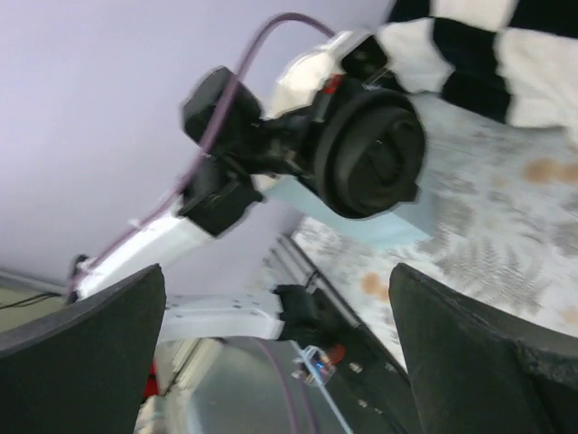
depth of the spot at pixel (19, 320)
[mm] Number only.

756

depth of the spot at pixel (126, 244)
[mm] Number only.

449

depth of the spot at pixel (518, 173)
[mm] Number only.

558

depth of the spot at pixel (536, 379)
[mm] Number only.

64

depth of the spot at pixel (131, 140)
[mm] Number only.

706

depth of the spot at pixel (525, 348)
[mm] Number only.

69

Estimate the distance between the camera and the spot at pixel (32, 354). [mm] Number only.

68

Please estimate how far the spot at pixel (536, 379) lies from the spot at pixel (32, 354). [mm] Number only.

87

